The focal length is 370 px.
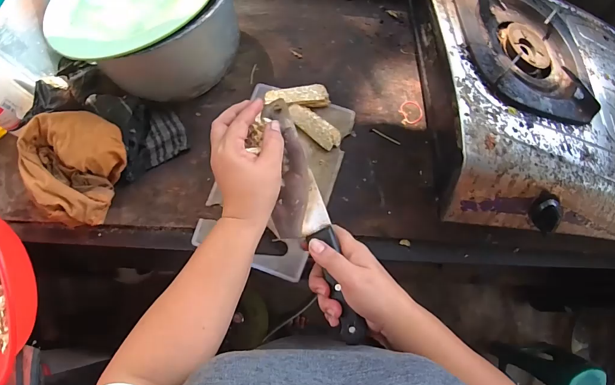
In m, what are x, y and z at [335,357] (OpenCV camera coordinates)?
(0.027, 0.132, 0.279)

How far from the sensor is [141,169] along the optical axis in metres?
0.456

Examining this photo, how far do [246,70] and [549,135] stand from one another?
1.358 ft

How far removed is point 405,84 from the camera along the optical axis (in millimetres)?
513

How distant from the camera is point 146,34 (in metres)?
0.370

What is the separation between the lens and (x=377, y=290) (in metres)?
0.326

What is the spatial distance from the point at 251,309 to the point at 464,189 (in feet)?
2.748

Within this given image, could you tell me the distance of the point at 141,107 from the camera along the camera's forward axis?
448 mm

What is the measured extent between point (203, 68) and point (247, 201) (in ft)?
0.676

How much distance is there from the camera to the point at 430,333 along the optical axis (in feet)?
1.041

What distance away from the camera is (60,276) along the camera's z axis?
1.047 m

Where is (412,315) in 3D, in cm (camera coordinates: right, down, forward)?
(10.3, 11.1, 32.4)

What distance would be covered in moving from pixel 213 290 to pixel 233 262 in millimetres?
34

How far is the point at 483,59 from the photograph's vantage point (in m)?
0.380

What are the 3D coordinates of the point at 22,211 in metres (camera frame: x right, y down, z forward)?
(-0.436, 0.016, 0.444)

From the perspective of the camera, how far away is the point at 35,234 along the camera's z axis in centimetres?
43.7
